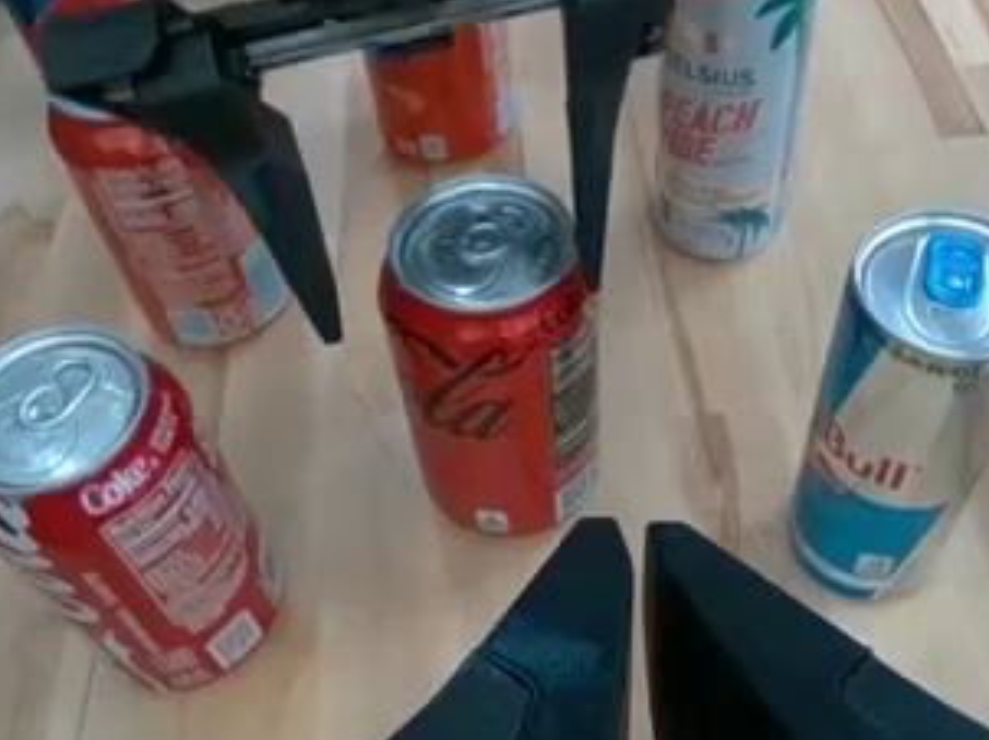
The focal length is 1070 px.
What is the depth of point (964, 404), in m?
0.270
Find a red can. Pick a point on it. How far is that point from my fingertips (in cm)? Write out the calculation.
Where the fingertips would meet: at (658, 581), depth: about 10.9 cm
Red can: at (489, 351), depth: about 29.7 cm
Forward = object depth - fingertip depth = 29.7 - 10.9 = 18.8 cm
Right of the fingertips: about -2.9 cm
Down from the fingertips: about -3.2 cm
Straight-line distance = sqrt(forward^2 + right^2 + down^2) = sqrt(18.8^2 + (-2.9)^2 + (-3.2)^2) = 19.3 cm
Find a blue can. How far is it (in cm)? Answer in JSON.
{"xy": [908, 404], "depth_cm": 27.4}
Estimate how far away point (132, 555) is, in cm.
28.4
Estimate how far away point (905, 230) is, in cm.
28.4
